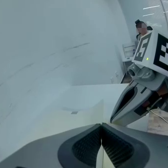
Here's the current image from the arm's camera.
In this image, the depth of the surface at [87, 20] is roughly 0.88 m.
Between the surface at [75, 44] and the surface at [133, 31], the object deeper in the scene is the surface at [133, 31].
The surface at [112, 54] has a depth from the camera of 1.39 m.
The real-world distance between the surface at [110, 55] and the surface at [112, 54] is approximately 0.11 m.
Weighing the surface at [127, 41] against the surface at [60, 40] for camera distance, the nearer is the surface at [60, 40].
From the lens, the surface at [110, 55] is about 1.32 m away.
